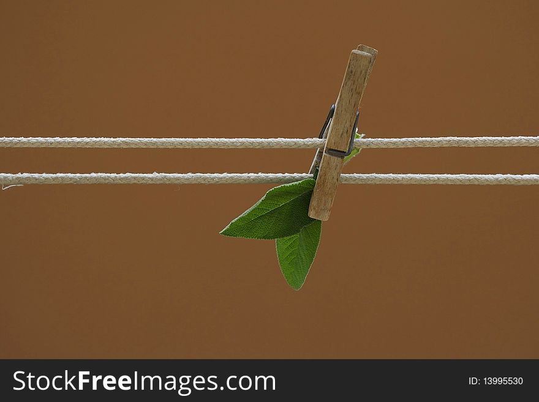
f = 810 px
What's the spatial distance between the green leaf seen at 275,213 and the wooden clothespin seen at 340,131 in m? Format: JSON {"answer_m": 0.047}
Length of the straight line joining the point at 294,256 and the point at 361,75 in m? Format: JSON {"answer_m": 0.092}
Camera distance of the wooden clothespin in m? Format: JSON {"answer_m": 0.329}
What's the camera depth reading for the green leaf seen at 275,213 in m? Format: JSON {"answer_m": 0.350}
